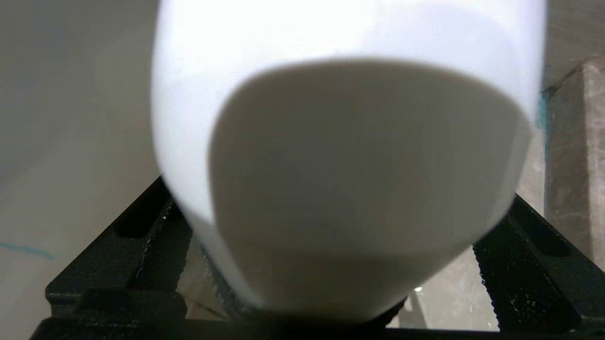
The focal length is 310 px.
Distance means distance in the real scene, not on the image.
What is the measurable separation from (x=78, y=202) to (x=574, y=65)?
0.446 meters

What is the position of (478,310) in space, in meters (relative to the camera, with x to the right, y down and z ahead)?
(0.134, 0.110, 0.236)

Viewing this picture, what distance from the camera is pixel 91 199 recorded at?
7.74 inches

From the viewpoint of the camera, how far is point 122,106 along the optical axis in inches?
8.04

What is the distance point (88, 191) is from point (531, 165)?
38.2 centimetres

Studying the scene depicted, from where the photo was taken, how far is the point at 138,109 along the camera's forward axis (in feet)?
0.690

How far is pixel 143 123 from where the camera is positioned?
0.216m

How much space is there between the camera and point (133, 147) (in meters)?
0.212

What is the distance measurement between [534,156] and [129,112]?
0.368 meters

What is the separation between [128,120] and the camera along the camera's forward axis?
0.207 metres

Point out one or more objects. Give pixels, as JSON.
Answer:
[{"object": "white container", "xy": [350, 156]}]

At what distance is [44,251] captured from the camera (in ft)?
0.588

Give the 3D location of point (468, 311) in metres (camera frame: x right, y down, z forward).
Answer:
(0.126, 0.111, 0.236)

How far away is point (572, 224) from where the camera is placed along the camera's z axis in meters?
0.248
